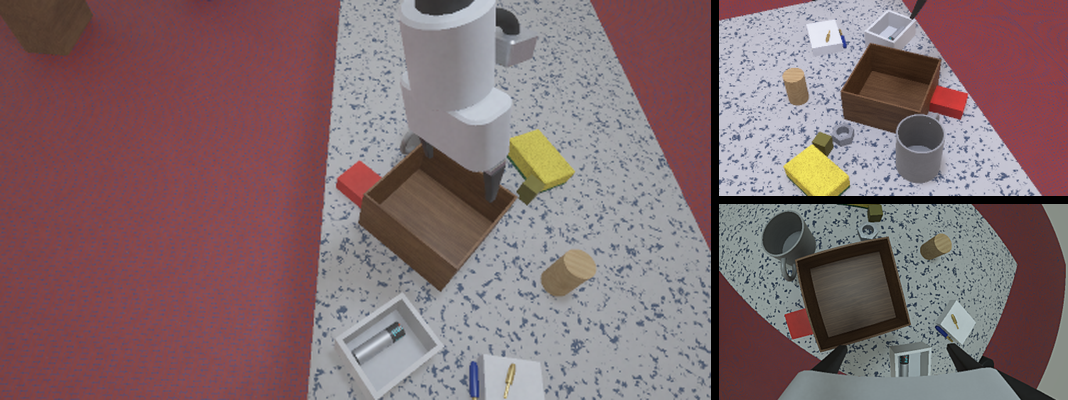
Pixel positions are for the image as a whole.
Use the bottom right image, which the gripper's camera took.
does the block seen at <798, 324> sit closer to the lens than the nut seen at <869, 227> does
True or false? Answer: true
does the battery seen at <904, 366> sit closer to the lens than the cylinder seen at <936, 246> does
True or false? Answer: false
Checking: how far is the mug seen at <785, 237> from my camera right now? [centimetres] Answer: 24.3 cm
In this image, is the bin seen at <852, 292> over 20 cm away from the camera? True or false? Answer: true
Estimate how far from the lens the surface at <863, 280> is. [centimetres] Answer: 30.3 cm
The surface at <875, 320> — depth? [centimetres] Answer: 31.3 cm
